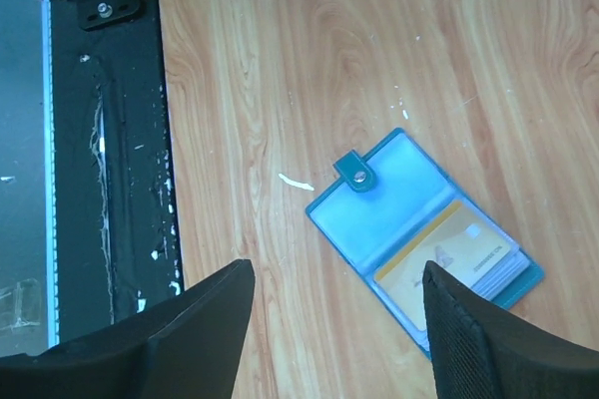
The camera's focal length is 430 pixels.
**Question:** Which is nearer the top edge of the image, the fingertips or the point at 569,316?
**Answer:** the fingertips

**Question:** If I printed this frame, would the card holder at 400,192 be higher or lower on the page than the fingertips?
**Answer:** higher

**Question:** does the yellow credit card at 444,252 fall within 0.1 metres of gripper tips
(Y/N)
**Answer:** N

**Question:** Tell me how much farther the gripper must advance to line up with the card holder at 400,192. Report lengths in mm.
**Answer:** 144 millimetres

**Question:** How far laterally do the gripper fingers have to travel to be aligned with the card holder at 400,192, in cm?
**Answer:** 4.4 centimetres right

